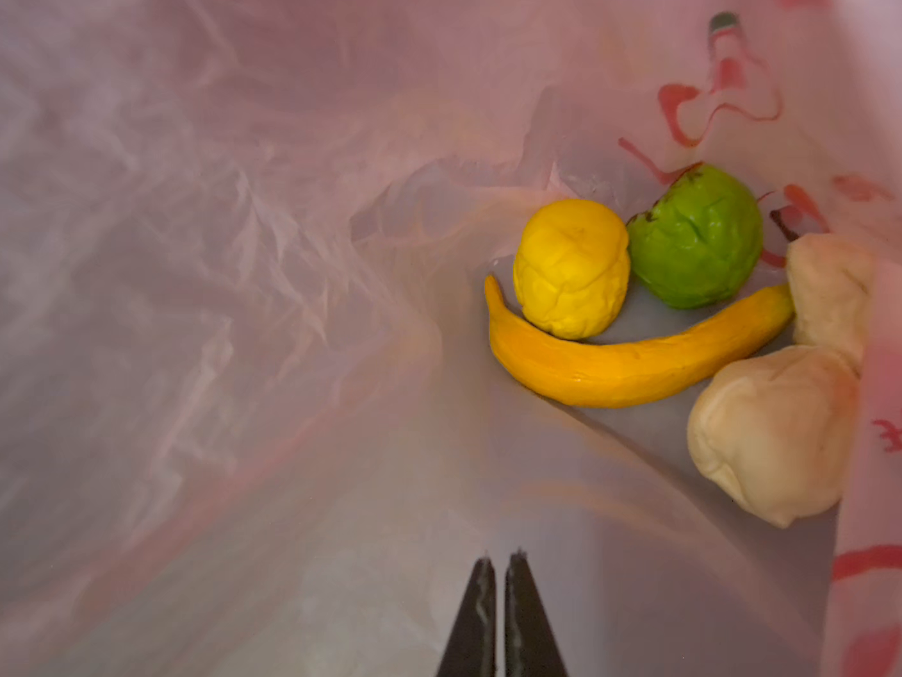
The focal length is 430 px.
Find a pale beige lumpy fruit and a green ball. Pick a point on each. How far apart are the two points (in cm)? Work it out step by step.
Pale beige lumpy fruit: pixel (771, 420), depth ≈ 18.2 cm
Green ball: pixel (694, 242), depth ≈ 23.0 cm
Gap across the image ≈ 8.1 cm
Depth gap = 23.0 - 18.2 = 4.8 cm
Total distance = √(gap across the image² + depth gap²) = √(8.1² + 4.8²) = 9.4 cm
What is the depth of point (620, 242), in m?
0.24
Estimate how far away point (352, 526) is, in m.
0.23
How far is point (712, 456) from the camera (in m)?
0.20
